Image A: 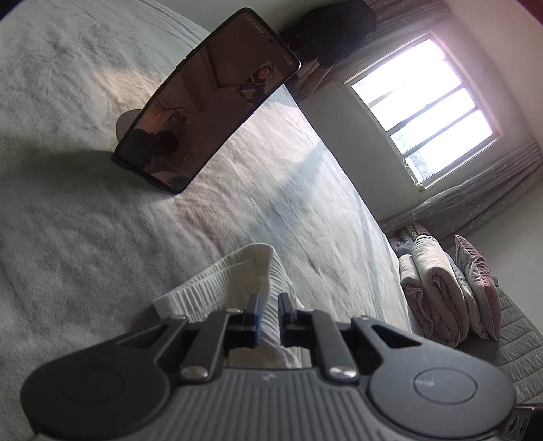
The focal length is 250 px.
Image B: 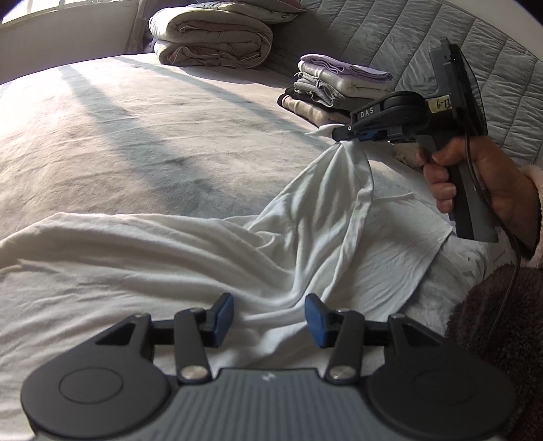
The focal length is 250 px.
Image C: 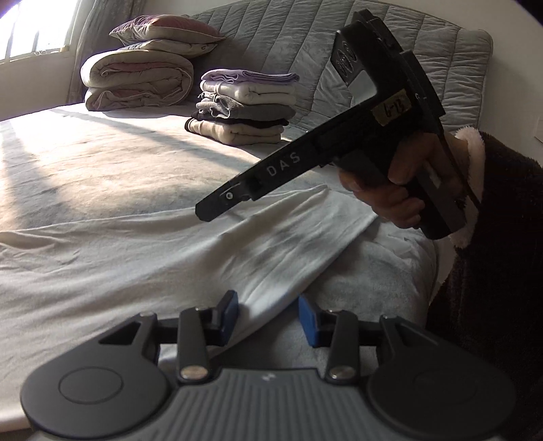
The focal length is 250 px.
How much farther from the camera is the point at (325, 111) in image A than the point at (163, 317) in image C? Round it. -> 2.2 m
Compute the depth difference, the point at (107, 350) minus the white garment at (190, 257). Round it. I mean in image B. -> -0.1 m
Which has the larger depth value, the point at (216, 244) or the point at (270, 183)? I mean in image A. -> The point at (270, 183)
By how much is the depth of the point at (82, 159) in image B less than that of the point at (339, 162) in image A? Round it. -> 2.2 m
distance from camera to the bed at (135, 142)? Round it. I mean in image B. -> 0.3 m
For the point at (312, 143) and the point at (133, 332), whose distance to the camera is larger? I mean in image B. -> The point at (312, 143)
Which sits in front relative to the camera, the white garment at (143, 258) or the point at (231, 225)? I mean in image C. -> The white garment at (143, 258)
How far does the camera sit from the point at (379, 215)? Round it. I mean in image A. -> 2.4 m
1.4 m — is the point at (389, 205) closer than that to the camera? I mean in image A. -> No
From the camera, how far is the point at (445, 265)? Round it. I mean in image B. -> 0.3 m
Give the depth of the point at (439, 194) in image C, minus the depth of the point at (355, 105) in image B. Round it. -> -0.3 m
